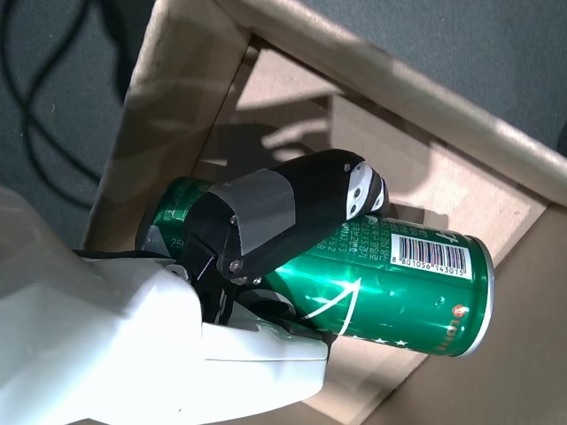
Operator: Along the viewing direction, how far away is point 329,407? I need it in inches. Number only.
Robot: 9.8
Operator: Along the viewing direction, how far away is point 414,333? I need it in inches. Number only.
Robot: 4.6
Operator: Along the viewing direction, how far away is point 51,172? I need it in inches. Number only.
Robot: 8.9
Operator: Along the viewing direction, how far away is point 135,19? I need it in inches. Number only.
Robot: 7.4
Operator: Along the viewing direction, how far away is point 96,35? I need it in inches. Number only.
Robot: 7.6
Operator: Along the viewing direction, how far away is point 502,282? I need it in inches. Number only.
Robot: 7.9
